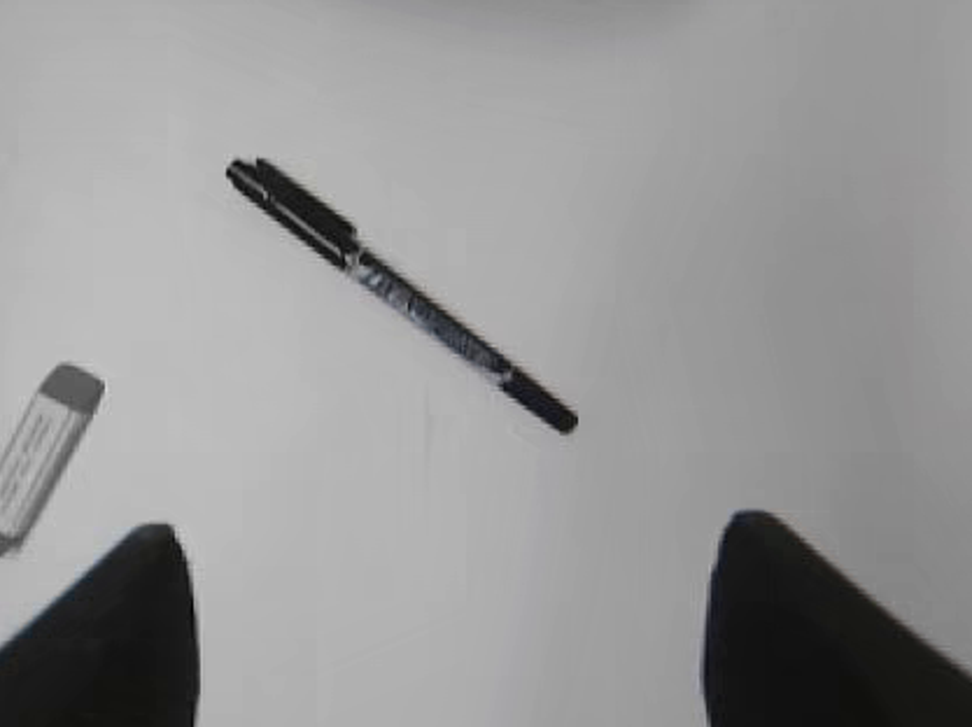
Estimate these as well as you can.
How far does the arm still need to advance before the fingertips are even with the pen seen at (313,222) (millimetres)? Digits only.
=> 250
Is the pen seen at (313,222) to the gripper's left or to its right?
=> left
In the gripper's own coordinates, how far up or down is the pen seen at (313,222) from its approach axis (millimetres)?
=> 33 down
